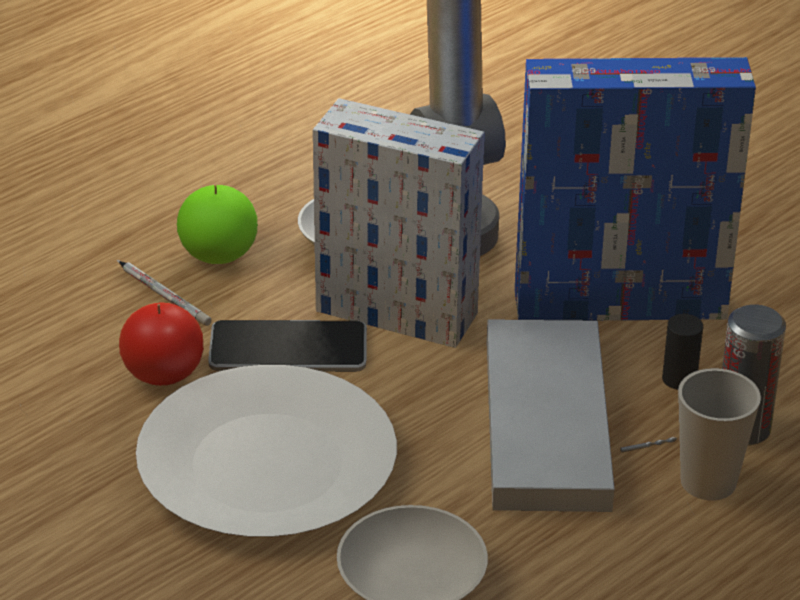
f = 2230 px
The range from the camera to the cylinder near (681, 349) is 2.14 m.
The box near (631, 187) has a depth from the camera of 2.16 m.
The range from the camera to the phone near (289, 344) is 2.21 m.
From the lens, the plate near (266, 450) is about 2.09 m away.
